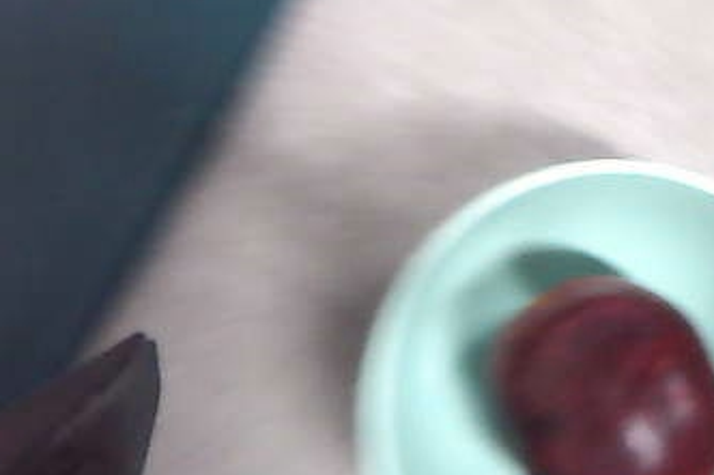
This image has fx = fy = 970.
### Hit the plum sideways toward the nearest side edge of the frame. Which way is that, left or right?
right

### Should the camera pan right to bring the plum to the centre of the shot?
yes

